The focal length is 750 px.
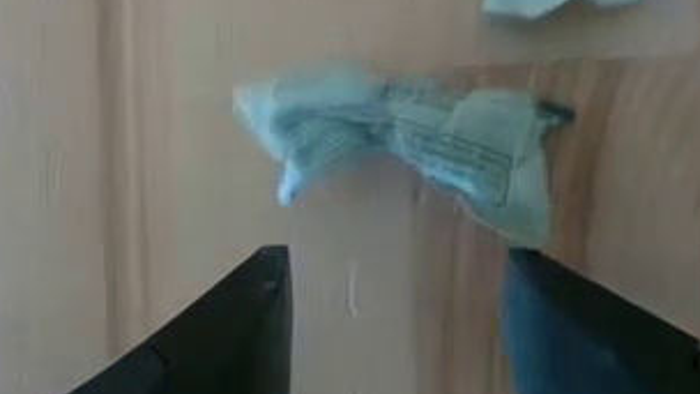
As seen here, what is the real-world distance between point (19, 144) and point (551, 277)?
9.8cm

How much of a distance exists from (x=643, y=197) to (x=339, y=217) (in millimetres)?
46

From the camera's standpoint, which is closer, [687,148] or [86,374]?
[687,148]

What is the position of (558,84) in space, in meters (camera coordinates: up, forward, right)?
(0.017, 0.111, 0.031)

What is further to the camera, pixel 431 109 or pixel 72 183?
pixel 72 183

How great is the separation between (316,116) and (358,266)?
0.99 inches

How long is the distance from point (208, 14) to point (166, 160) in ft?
0.085

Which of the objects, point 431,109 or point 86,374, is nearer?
point 431,109

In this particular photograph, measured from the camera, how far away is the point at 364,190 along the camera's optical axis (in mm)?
120

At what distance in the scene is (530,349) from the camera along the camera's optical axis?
3.75 inches

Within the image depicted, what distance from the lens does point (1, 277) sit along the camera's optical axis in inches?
5.46

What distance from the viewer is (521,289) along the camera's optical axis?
9.9 cm

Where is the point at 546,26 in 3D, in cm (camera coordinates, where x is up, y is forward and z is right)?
(2.6, 11.1, 2.9)

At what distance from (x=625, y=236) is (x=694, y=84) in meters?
0.024

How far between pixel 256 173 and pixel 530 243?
45 millimetres

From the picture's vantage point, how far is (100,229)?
133 millimetres

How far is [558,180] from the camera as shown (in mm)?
112

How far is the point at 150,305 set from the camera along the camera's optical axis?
0.131m

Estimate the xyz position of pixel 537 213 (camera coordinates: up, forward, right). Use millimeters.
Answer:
(-2, 108, 27)

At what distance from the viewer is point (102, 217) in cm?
13.2

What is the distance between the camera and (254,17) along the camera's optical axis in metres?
0.123
